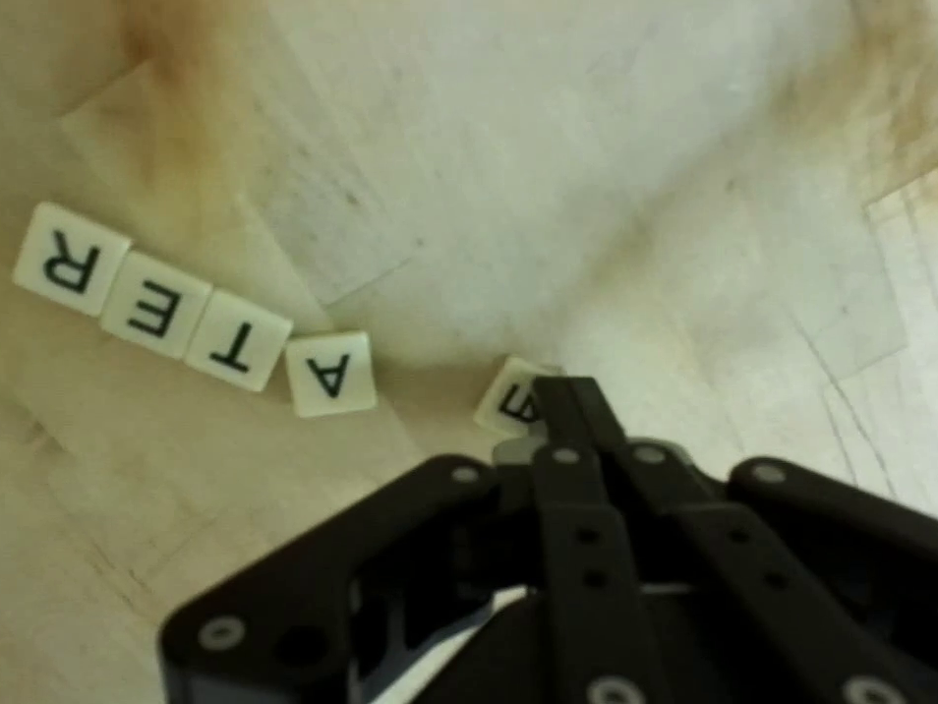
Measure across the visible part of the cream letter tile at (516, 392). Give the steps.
Physical size ~ 2.0 cm
Edge pixels: (495, 432), (533, 363)
Size in the image = sqrt((533 - 495)**2 + (432 - 363)**2) = 79 px
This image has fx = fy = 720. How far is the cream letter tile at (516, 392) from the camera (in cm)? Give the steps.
Depth = focal length * physical size / size in the image = 720 * 2.0 / 79 = 18.2 cm
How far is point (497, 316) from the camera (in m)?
0.17
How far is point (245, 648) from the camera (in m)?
0.08
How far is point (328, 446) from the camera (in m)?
0.18
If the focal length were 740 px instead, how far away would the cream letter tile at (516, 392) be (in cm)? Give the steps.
Depth = focal length * physical size / size in the image = 740 * 2.0 / 79 = 18.7 cm
